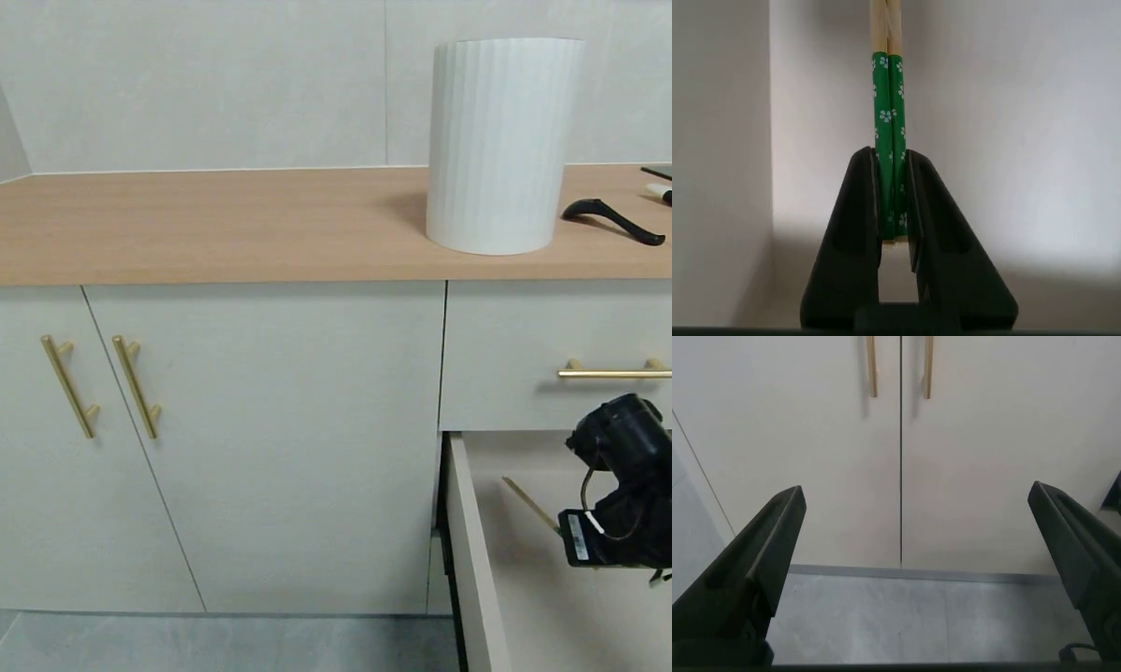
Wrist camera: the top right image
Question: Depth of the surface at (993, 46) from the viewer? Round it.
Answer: Its depth is about 0.22 m.

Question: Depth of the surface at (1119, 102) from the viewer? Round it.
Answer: Its depth is about 0.23 m.

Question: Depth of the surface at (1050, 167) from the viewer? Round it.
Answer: Its depth is about 0.25 m.

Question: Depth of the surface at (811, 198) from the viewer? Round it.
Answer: Its depth is about 0.27 m.

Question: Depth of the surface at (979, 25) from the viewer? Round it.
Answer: Its depth is about 0.22 m.

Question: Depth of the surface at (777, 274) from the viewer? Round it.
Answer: Its depth is about 0.30 m.

